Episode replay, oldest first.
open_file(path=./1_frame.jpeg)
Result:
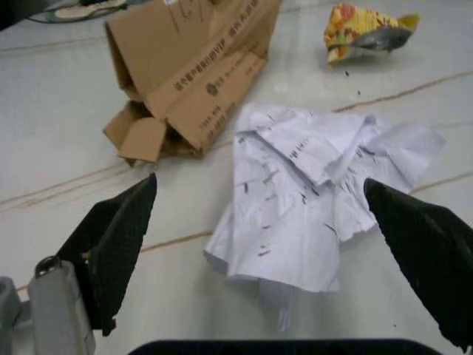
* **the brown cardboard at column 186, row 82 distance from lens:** 24 cm.
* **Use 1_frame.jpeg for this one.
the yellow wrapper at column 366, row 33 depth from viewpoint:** 28 cm.
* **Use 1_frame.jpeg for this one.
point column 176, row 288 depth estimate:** 14 cm.
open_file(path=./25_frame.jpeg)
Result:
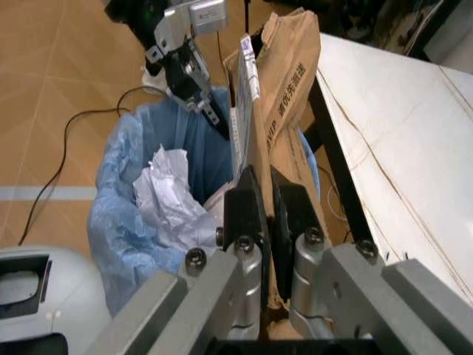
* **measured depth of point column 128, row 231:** 21 cm.
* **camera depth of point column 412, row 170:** 39 cm.
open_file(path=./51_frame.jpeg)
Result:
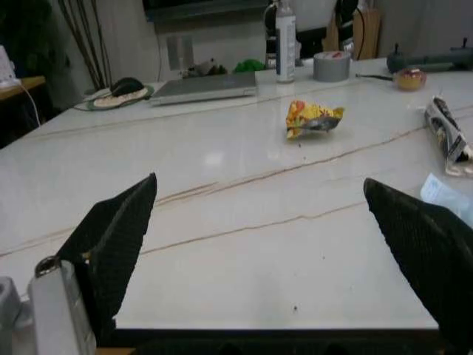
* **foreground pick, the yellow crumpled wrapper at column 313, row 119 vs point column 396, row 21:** The yellow crumpled wrapper at column 313, row 119.
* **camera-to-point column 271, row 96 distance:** 64 cm.
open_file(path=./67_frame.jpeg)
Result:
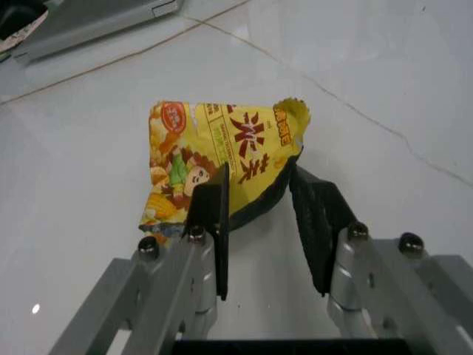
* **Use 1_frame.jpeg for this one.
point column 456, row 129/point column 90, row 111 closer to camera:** Point column 456, row 129.
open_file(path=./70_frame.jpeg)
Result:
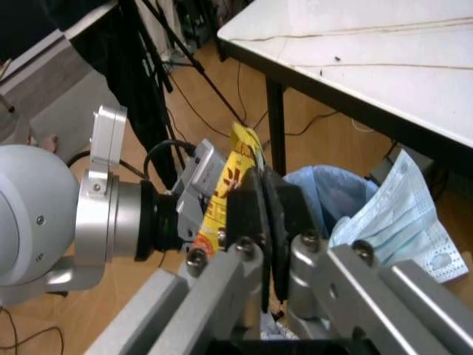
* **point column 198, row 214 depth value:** 26 cm.
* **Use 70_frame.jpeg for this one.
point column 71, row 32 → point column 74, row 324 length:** 106 cm.
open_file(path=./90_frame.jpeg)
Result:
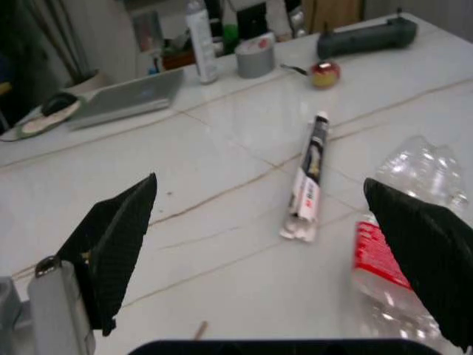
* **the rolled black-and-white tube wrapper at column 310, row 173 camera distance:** 31 cm.
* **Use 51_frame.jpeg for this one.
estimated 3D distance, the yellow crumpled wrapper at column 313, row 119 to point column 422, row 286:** 35 cm.
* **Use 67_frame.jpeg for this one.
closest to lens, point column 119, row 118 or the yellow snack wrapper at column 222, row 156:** The yellow snack wrapper at column 222, row 156.
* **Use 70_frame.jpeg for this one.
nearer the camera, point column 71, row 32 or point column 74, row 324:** Point column 71, row 32.
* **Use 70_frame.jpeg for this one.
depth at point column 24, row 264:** 20 cm.
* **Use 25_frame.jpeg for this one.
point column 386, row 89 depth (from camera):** 48 cm.
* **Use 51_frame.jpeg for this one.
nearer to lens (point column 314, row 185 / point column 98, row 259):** Point column 98, row 259.
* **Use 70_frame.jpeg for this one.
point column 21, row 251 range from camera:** 20 cm.
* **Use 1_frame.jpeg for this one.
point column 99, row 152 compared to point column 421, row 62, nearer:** Point column 99, row 152.
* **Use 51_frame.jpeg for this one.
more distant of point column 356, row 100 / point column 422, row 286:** Point column 356, row 100.
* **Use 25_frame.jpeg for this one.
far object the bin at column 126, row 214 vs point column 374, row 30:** Point column 374, row 30.
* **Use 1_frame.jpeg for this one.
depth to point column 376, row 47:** 28 cm.
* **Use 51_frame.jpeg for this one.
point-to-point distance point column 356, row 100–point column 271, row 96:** 21 cm.
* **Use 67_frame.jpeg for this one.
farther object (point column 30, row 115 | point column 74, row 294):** Point column 30, row 115.
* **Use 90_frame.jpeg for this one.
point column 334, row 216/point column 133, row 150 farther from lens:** Point column 133, row 150.
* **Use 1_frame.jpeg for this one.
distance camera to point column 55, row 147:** 24 cm.
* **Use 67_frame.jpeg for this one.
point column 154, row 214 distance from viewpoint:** 14 cm.
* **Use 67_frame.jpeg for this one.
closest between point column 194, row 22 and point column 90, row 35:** Point column 194, row 22.
